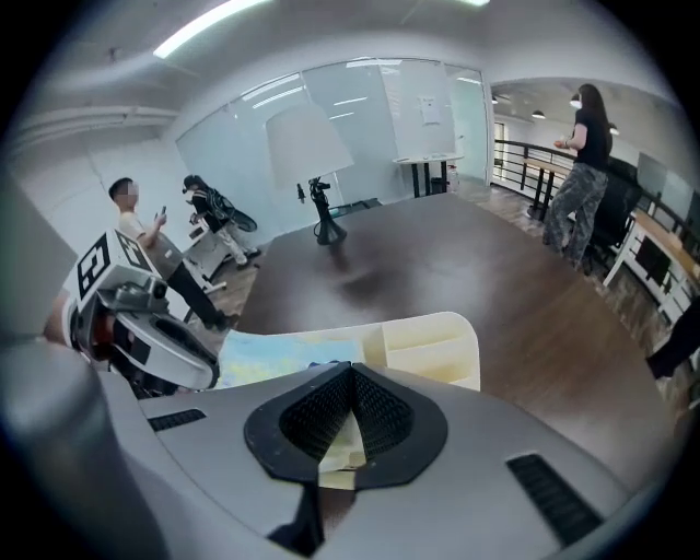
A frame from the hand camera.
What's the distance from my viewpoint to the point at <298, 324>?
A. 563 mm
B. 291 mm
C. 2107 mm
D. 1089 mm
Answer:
B
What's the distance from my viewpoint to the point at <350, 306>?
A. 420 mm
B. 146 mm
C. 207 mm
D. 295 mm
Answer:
D
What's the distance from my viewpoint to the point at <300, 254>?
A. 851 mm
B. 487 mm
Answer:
B
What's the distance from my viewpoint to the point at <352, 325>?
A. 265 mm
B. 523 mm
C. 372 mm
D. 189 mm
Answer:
A
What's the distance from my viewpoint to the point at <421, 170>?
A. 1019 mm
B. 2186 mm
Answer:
B
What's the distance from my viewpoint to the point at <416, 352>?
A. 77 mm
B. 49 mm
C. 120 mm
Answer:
C
